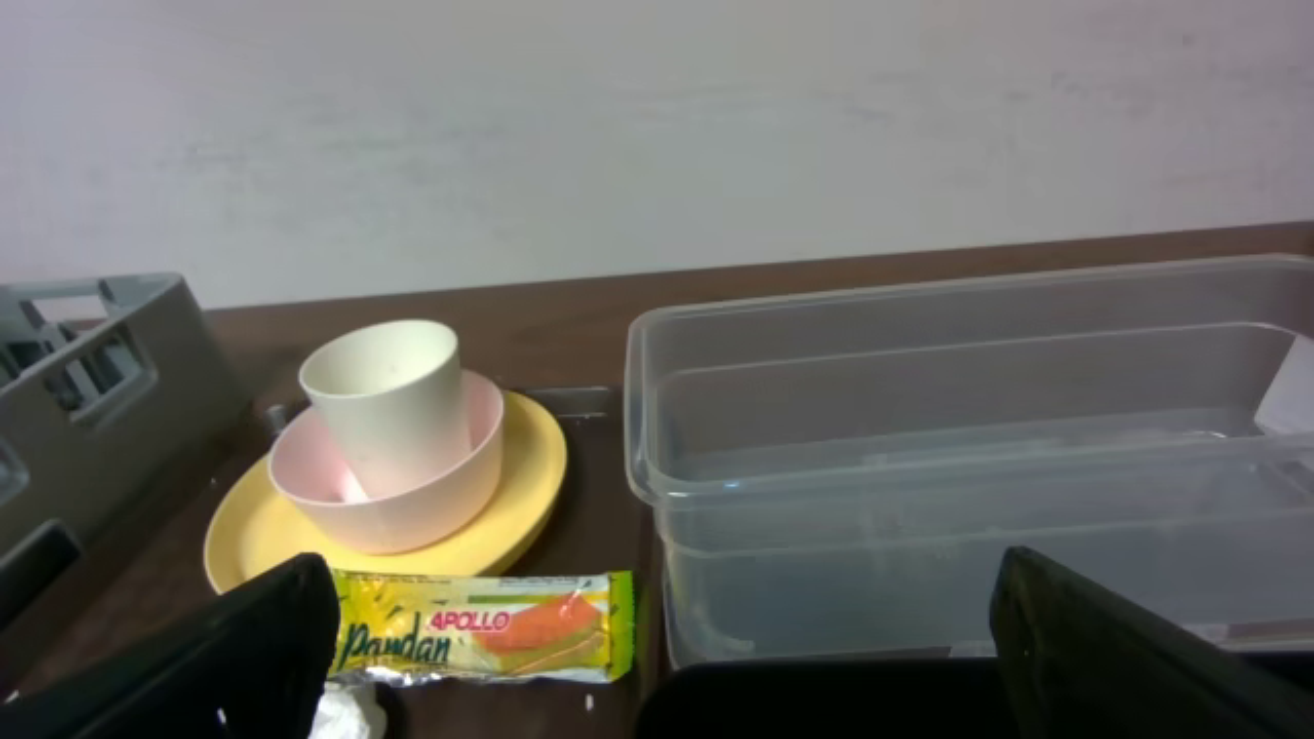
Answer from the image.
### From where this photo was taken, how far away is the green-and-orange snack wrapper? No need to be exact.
27cm.

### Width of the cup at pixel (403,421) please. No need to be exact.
6cm.

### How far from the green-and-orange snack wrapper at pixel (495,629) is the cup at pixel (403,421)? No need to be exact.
10cm.

